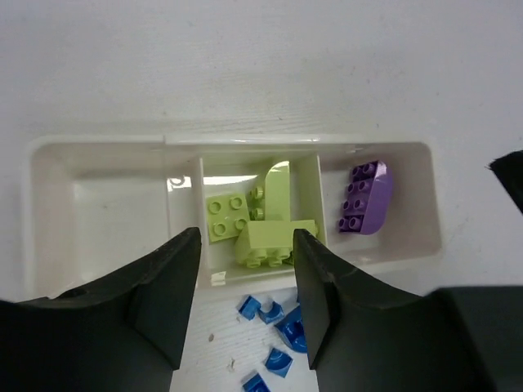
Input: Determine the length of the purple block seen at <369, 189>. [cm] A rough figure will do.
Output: 6 centimeters
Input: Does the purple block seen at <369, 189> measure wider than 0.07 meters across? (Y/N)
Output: N
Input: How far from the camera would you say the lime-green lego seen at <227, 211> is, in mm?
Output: 230 millimeters
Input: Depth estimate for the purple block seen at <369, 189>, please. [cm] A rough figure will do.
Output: 26 centimeters
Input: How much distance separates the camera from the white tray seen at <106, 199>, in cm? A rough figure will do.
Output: 23 centimeters
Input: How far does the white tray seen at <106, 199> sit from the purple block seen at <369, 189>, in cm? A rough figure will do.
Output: 20 centimeters
